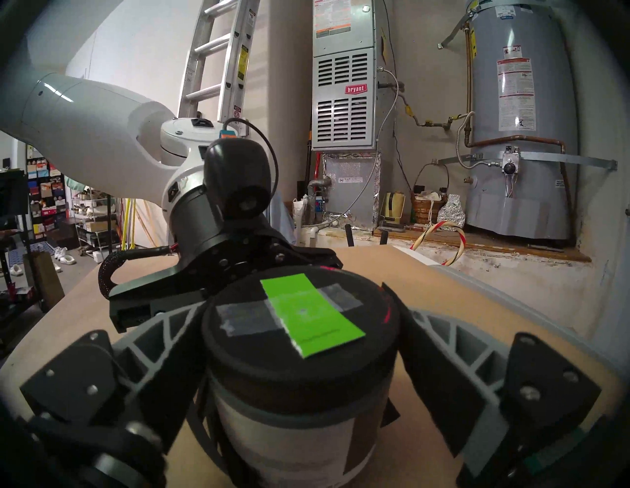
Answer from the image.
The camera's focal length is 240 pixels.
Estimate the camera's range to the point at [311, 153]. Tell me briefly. About 1.757 m from the camera.
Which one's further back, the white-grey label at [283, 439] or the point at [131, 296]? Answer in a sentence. The point at [131, 296] is the farther one.
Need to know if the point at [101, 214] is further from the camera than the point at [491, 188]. Yes.
